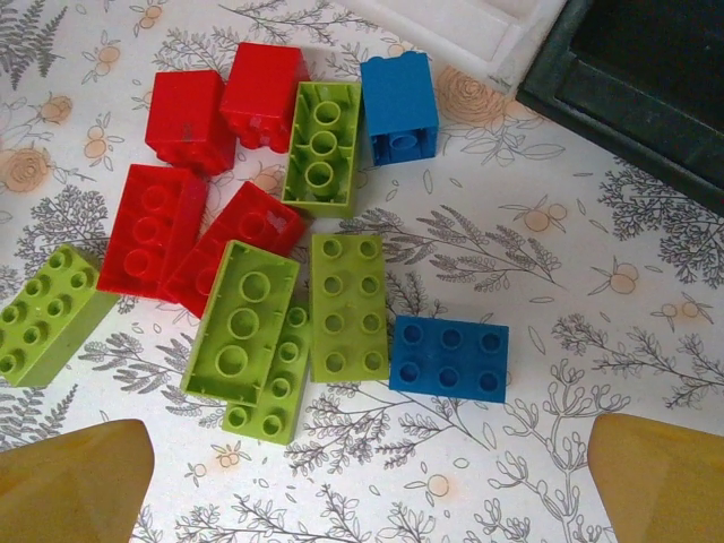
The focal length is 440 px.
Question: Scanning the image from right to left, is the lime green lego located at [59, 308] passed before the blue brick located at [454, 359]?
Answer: no

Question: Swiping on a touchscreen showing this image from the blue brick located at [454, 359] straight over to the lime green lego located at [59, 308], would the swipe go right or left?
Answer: left

